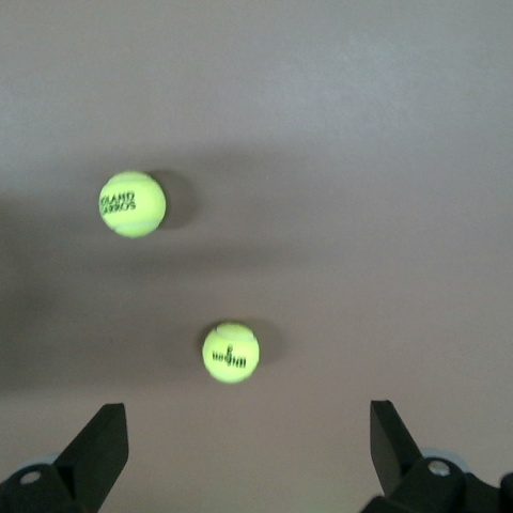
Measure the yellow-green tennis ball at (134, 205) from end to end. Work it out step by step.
Physical span: about 6.6 cm
Edges: (107, 182), (157, 225)
Span in pixels = sqrt((157 - 107)^2 + (225 - 182)^2) = 66 px
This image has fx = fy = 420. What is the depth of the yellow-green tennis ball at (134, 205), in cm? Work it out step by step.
Depth = focal length * physical span / span in pixels = 420 * 6.6 / 66 = 42.0 cm
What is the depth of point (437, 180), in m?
0.467
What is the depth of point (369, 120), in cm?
44.7
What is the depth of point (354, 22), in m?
0.417
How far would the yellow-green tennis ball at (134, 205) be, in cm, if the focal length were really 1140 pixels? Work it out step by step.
Depth = focal length * physical span / span in pixels = 1140 * 6.6 / 66 = 114.0 cm
